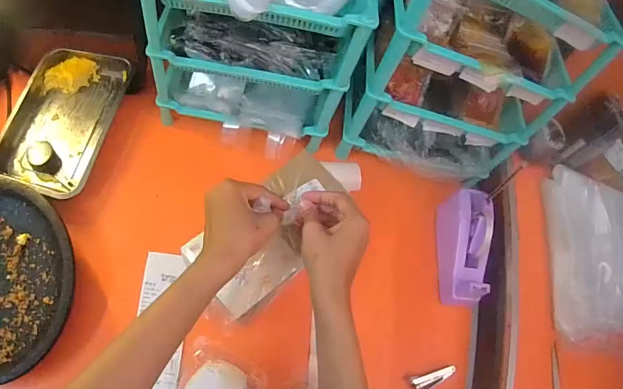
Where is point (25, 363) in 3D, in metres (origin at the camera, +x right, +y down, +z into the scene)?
(-0.417, 0.255, 0.474)

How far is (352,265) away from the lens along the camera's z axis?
0.43 m

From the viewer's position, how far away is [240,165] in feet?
2.31

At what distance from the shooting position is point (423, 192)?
2.731 feet

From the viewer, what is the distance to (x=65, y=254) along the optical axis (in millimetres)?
541

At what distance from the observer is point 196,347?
0.56 meters

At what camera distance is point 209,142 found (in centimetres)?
71.1

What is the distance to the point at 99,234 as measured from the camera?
60.8 cm

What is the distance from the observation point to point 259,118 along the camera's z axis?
702 mm

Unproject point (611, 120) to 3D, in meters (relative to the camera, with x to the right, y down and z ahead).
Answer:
(0.573, -0.141, 0.622)

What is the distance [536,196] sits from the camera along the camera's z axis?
2.436 ft

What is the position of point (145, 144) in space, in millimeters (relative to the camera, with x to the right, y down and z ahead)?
(-291, -91, 692)
